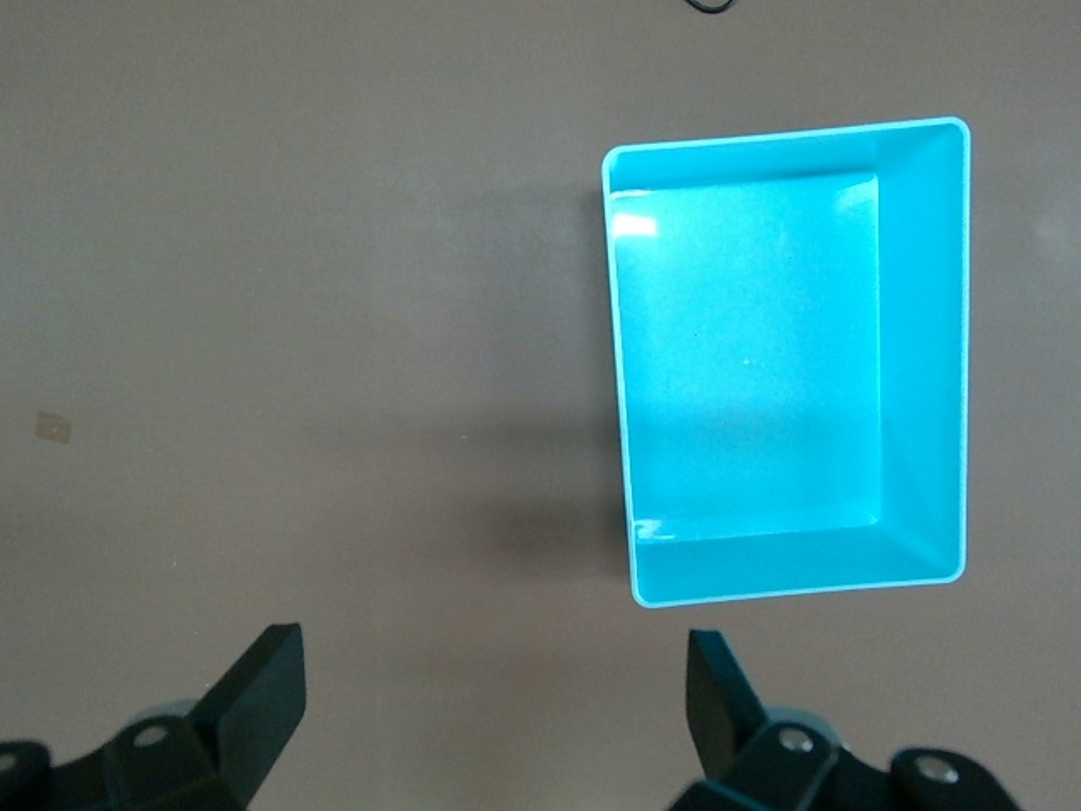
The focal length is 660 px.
How wide does the blue box @ (921,338) measure, in cm? Around 25.1cm, I'd say.
At what distance from the camera does the blue box @ (921,338) appear, in cm? About 48.6cm from the camera.
